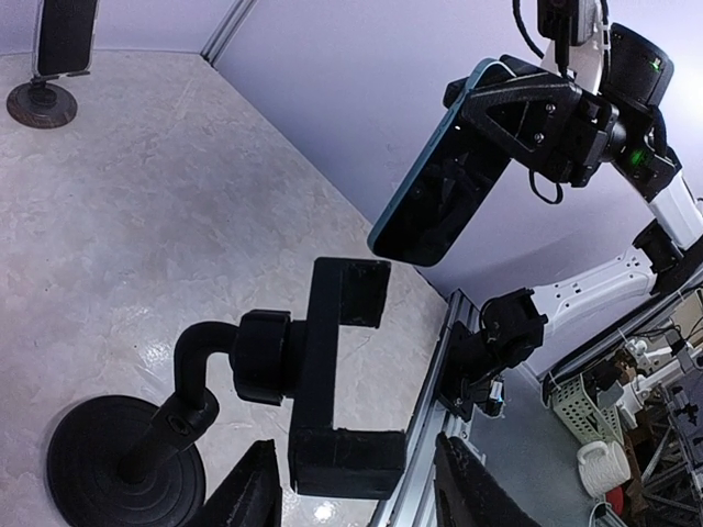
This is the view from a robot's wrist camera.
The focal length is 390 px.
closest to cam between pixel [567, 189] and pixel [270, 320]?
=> pixel [270, 320]
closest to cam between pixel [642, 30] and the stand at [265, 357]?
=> the stand at [265, 357]
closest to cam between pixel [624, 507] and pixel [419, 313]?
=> pixel [419, 313]
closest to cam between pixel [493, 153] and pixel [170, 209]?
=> pixel [493, 153]
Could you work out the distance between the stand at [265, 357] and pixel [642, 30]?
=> 75.5 cm
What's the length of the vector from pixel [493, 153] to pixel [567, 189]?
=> 47.8 cm
